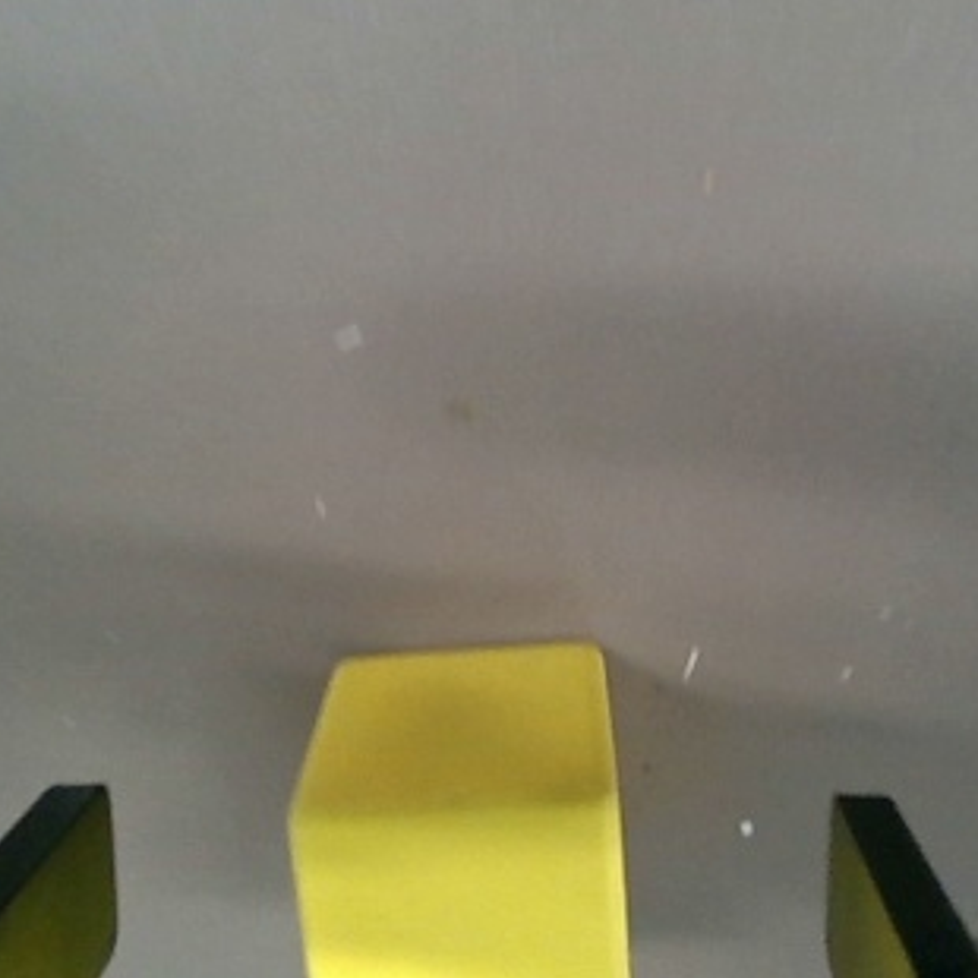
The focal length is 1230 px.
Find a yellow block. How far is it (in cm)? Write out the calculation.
Pixel: (468, 856)
Endpoints: (294, 871), (624, 846)
Size in the image = sqrt((624 - 294)^2 + (871 - 846)^2) = 331 px
Real size: about 4.9 cm
Distance = focal length * real size / size in the image = 1230 * 4.9 / 331 = 18.2 cm
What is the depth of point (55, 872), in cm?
13.3
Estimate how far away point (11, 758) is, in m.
0.23
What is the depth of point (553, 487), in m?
0.22
